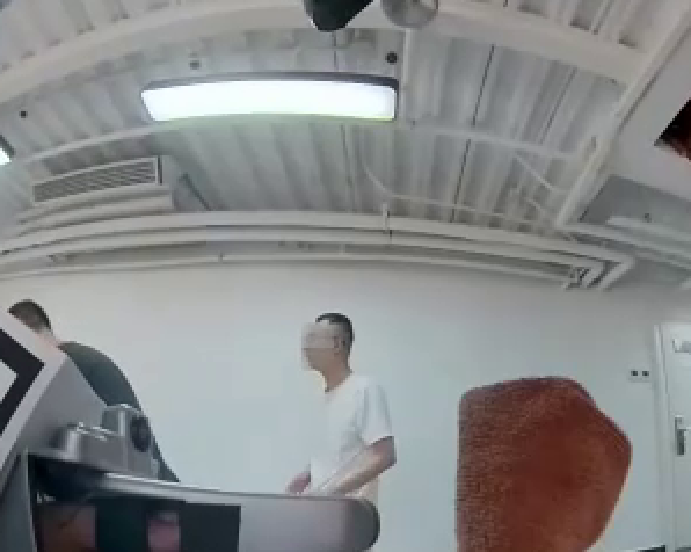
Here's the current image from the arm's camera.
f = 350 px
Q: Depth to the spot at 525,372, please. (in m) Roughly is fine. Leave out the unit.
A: 2.16
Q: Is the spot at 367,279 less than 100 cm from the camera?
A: No.
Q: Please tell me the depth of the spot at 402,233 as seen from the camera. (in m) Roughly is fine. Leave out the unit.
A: 2.38
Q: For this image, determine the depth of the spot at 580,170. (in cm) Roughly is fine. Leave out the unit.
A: 176
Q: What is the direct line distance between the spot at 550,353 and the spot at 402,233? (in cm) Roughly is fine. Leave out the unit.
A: 136
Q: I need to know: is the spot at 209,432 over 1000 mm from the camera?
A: Yes.
